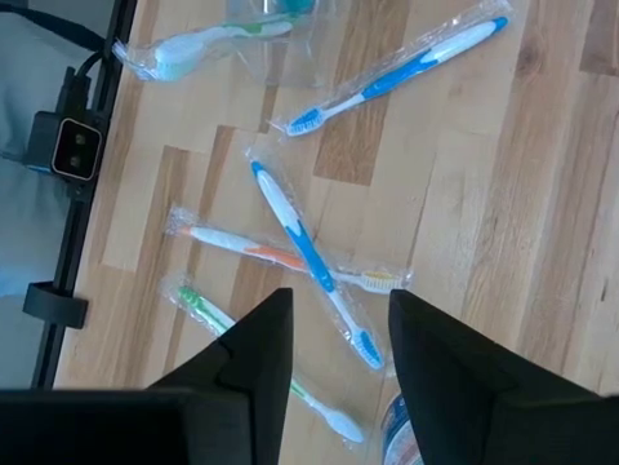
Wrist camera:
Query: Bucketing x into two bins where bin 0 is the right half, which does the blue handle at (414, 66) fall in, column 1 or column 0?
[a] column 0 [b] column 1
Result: a
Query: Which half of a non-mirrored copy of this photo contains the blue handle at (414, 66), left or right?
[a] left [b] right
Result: b
